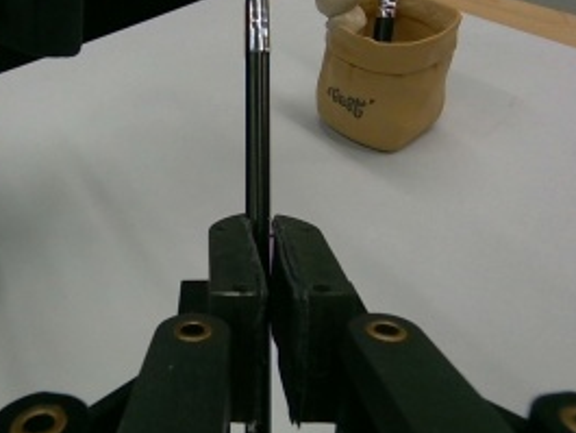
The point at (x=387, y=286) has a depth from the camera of 10.0 in.
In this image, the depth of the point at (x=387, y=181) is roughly 12.2 in.
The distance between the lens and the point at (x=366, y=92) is 11.9 in.
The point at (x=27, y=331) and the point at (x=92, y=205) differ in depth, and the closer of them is the point at (x=27, y=331).
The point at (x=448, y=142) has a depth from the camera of 13.2 in.
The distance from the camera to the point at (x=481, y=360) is 8.8 in.
